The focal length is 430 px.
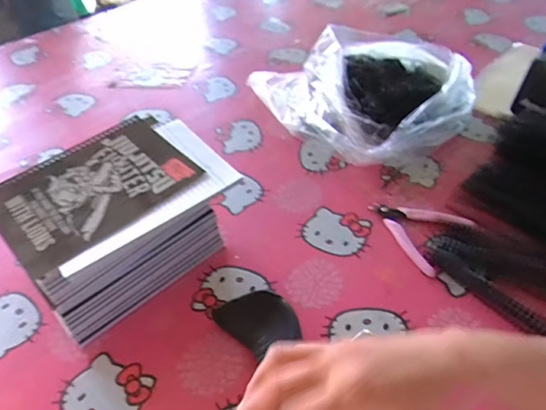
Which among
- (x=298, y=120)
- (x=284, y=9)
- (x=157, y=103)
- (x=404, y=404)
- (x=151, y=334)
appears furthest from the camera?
(x=284, y=9)

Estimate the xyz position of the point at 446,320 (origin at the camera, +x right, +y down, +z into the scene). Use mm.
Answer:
(187, 125, 467)

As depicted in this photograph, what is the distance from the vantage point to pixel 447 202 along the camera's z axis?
57.7cm

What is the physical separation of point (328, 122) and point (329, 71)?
10.2 cm

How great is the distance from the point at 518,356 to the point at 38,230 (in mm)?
421

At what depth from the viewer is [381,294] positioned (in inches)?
19.20

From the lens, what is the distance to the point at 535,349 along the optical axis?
28.6 centimetres

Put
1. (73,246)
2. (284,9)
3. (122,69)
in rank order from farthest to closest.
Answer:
(284,9) > (122,69) > (73,246)

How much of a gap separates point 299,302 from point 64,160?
0.313 meters

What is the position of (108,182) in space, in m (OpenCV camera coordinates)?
(-0.179, -0.025, 0.471)

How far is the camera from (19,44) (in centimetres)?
97.0

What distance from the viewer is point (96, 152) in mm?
500

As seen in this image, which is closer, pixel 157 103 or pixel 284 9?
pixel 157 103

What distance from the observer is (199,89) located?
2.612 ft

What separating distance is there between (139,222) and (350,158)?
1.080 feet

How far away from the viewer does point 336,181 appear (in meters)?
0.610

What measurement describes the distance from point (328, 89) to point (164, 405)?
1.724 ft

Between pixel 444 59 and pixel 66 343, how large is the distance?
0.697 meters

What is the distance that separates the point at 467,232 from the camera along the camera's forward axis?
0.520 m

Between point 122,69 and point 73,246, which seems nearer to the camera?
point 73,246

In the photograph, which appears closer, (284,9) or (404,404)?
(404,404)

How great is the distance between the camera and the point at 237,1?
3.786ft

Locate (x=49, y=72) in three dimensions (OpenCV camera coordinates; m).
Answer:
(-0.458, -0.271, 0.885)
